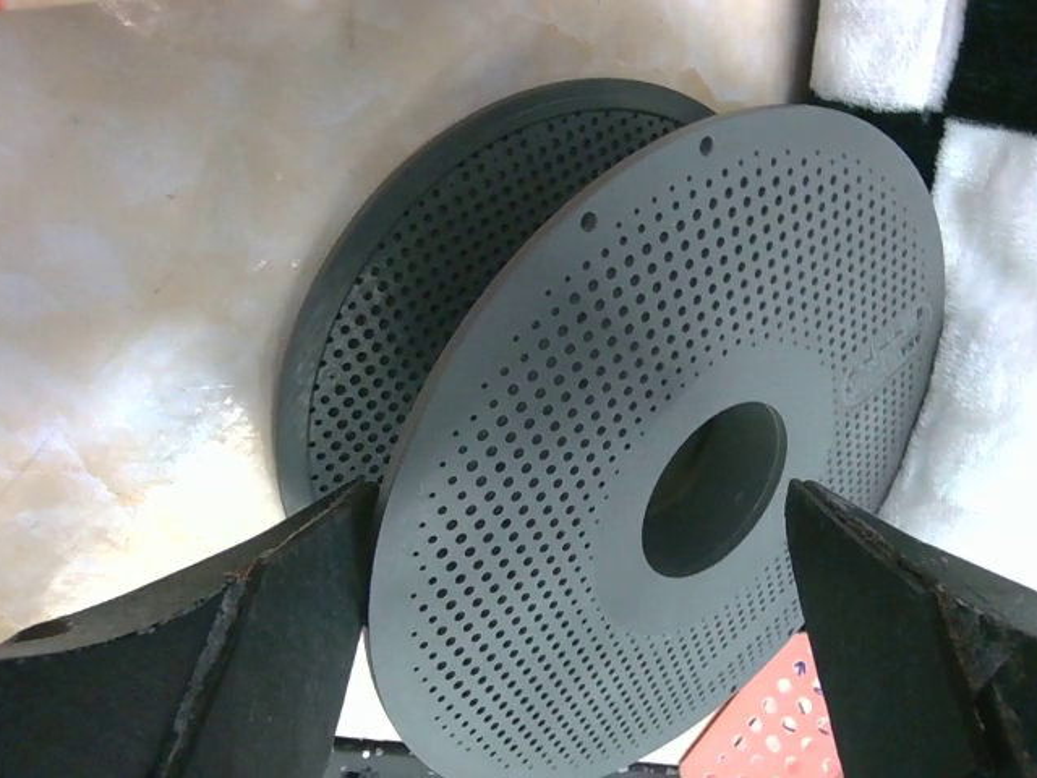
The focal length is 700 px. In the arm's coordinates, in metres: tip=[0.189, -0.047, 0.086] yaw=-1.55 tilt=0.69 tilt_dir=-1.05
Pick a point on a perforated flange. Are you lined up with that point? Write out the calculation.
Perforated flange: pixel (459, 206)
Going straight down, the gripper lands at: (576, 474)
Gap right in the picture ≈ 0.008 m (as if seen from straight overhead; perspective puts the point's pixel left of the landing spot)
Gap up in the picture ≈ 0.041 m
Picture right, in the arm's axes = (cos(yaw), sin(yaw)) = (cos(-1.55), sin(-1.55)) = (0.021, -1.000)
Picture up, in the arm's axes = (-sin(yaw), cos(yaw)) = (1.000, 0.021)
Move = gap right × picture right + gap up × picture up = 0.008 × (0.021, -1.000) + 0.041 × (1.000, 0.021) = (0.041, -0.007) m
New position = tip + move = (0.189, -0.047) + (0.041, -0.007) = (0.230, -0.054) m
Length of the move = √(0.041² + (-0.007)²) = 0.042 m
Lined up (within 0.02 m)? 0.042 ≥ 0.02, so no
